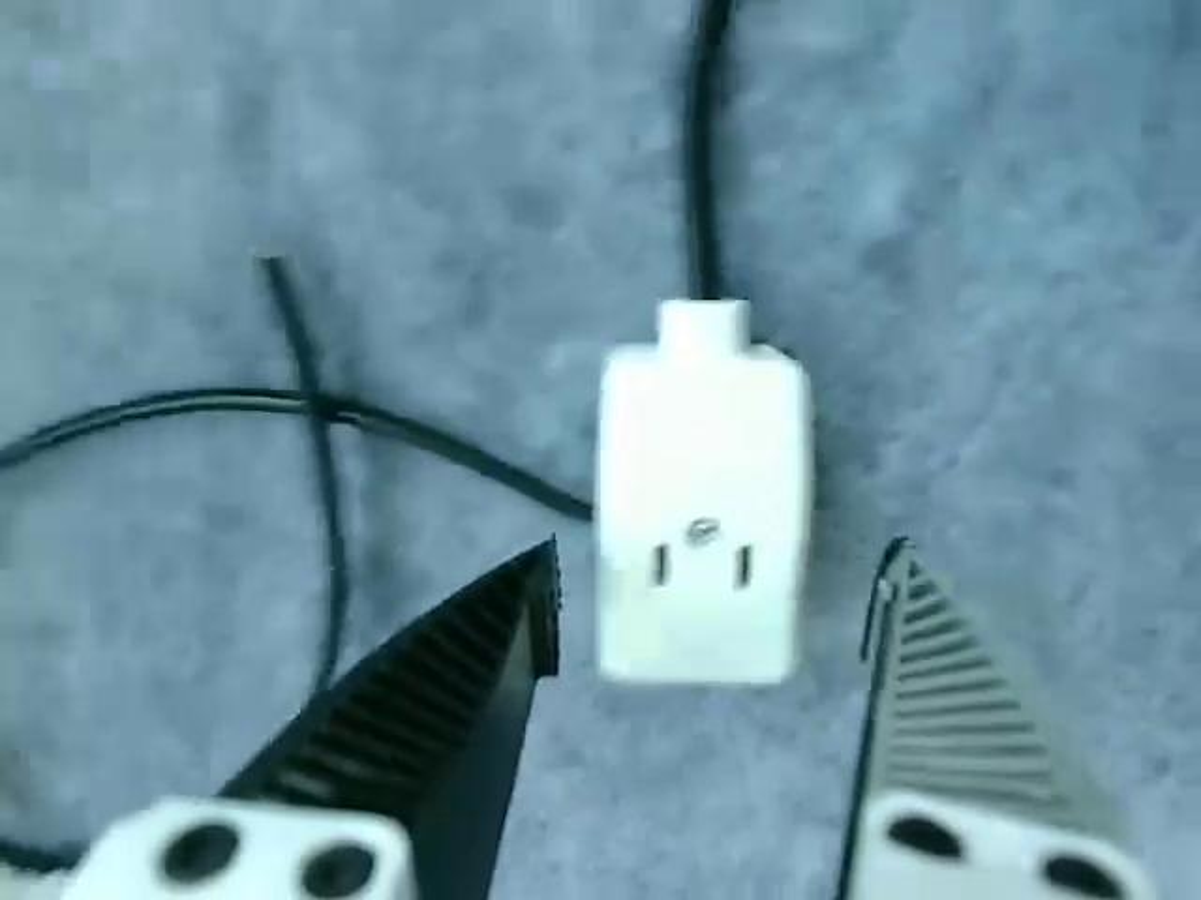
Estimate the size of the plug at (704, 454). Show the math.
Actual size ≈ 5.4 cm
Edge pixels: (704, 302), (704, 683)
Size in the image = 683 - 302 = 381 px
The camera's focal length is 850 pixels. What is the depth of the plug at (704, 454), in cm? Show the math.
Depth = focal length · actual size / size in the image = 850 · 5.4 / 381 = 12.0 cm
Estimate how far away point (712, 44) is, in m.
0.108
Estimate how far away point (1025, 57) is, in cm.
10.8
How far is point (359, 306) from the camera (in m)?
0.125
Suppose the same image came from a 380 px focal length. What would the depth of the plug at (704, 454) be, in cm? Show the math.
Depth = focal length · actual size / size in the image = 380 · 5.4 / 381 = 5.4 cm
